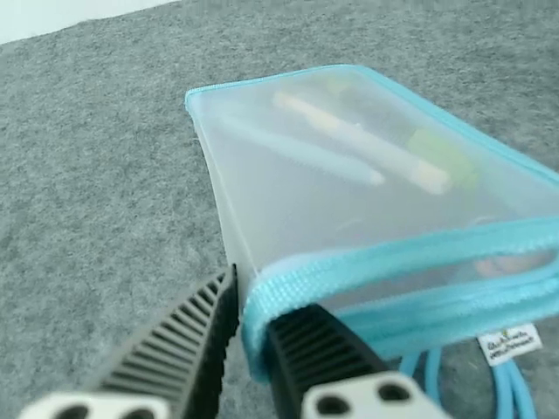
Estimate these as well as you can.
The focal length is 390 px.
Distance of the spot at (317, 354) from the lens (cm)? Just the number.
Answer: 8.7
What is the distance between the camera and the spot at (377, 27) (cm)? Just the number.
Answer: 31.4
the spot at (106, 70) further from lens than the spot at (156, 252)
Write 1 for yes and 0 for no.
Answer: 1
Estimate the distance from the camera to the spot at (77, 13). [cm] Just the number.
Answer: 37.1
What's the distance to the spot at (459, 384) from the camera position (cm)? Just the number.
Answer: 16.7
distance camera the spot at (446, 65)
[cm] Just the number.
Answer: 27.8
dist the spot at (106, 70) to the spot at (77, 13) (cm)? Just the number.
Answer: 9.3
